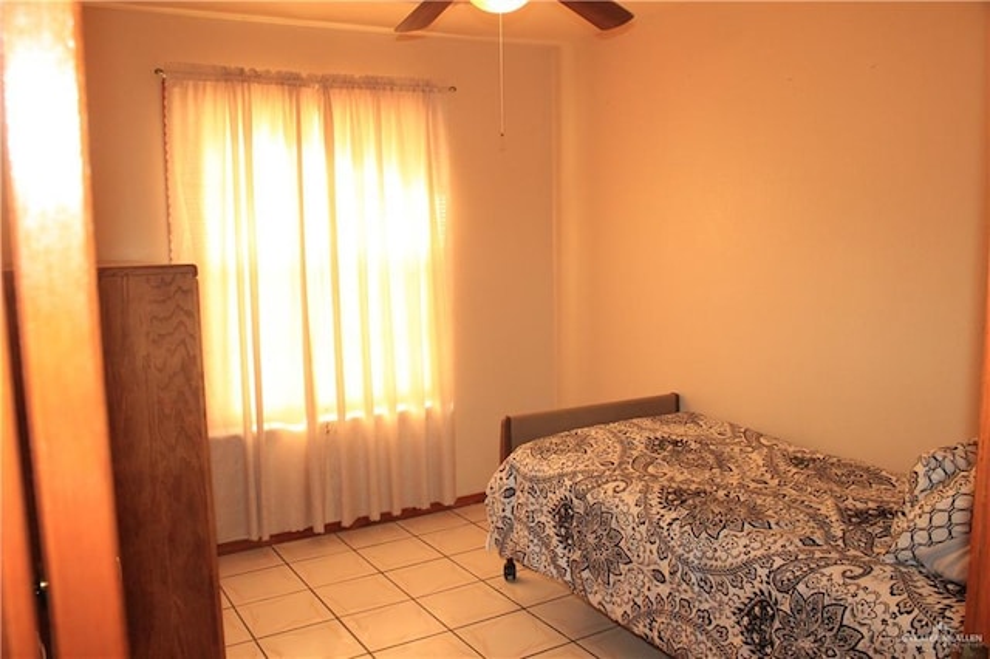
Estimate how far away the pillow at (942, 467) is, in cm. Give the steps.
Endpoints: (908, 485), (977, 445)
Physical span ≈ 23.2 cm
Span in pixels = sqrt((977 - 908)^2 + (485 - 445)^2) = 80 px
Focal length ≈ 780 px
Depth = focal length * physical span / span in pixels = 780 * 23.2 / 80 = 226.2 cm
